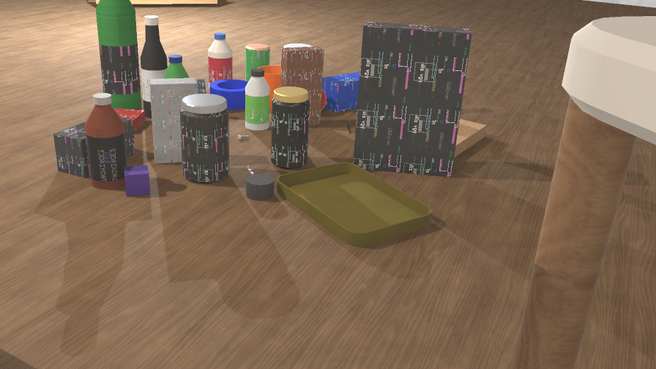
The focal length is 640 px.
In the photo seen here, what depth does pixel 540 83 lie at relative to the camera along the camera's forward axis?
79.18 inches

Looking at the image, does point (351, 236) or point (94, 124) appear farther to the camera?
point (94, 124)

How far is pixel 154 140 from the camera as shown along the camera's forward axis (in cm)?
124.5

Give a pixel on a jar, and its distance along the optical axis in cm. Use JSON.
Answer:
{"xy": [290, 127], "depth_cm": 123.5}

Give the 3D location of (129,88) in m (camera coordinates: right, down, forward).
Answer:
(-0.476, -0.230, 1.542)

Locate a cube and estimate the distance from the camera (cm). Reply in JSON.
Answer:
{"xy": [137, 180], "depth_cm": 112.0}

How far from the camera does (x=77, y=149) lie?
1.167 meters

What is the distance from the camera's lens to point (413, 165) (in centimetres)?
128.2

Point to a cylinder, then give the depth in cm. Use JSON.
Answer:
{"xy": [260, 187], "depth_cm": 112.8}

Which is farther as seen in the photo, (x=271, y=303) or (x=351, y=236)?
(x=351, y=236)

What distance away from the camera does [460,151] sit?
4.618 ft

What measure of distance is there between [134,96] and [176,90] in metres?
0.388

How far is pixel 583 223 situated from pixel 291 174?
0.951 m

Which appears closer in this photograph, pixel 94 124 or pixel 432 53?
pixel 94 124

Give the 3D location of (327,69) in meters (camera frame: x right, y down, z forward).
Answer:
(-0.001, -0.362, 2.027)

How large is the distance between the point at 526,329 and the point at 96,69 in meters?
1.812

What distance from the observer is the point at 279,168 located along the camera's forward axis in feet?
4.199

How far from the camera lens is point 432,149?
1264 mm

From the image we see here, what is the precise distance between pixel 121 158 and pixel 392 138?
0.511 meters

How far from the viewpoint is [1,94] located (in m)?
1.621
